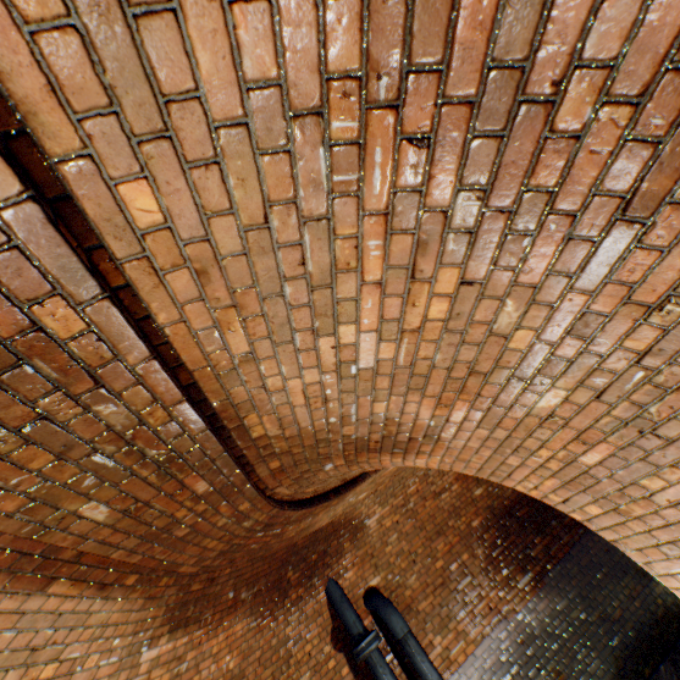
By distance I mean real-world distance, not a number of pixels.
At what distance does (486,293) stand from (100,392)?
1414 mm

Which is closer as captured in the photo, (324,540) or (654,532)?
(654,532)

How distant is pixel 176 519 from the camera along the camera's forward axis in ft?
7.44

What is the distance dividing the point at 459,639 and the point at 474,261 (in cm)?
691

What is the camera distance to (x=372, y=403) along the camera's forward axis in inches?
91.5

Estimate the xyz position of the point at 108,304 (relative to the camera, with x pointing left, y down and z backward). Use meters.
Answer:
(0.65, -0.10, -1.07)

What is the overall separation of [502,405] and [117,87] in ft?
6.95

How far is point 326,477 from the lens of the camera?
3.59 m

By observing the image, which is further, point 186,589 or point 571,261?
point 186,589

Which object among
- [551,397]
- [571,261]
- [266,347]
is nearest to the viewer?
[571,261]

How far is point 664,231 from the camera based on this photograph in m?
1.16

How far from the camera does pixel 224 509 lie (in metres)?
2.62

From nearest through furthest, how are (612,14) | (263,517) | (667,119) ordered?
1. (612,14)
2. (667,119)
3. (263,517)

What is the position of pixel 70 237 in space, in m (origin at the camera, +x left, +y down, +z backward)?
(0.66, -0.25, -0.93)

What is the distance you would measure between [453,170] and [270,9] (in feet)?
1.95

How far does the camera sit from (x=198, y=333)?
1476 millimetres

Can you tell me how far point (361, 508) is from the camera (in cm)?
583

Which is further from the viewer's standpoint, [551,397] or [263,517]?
[263,517]

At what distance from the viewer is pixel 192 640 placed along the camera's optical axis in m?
3.85

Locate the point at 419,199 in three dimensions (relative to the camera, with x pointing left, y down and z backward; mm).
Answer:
(-237, -424, -1183)

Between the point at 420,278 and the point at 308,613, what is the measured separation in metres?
5.67

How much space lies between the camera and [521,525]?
6985mm

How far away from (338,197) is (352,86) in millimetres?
298
